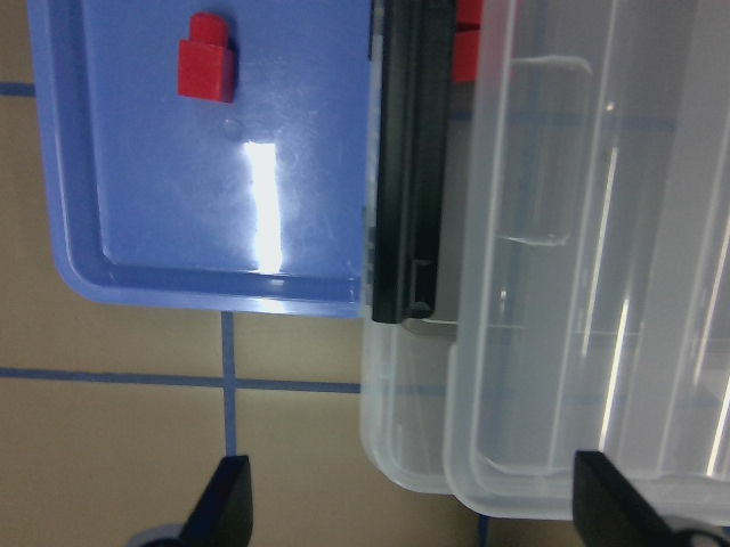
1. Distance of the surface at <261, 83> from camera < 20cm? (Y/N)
N.
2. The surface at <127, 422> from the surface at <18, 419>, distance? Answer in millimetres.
94mm.
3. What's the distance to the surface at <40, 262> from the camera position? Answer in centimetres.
41.9cm.
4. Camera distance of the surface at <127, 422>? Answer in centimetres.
46.0cm.
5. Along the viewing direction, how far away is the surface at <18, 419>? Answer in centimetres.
45.8cm.
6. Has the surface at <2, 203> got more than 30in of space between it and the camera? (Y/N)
N.
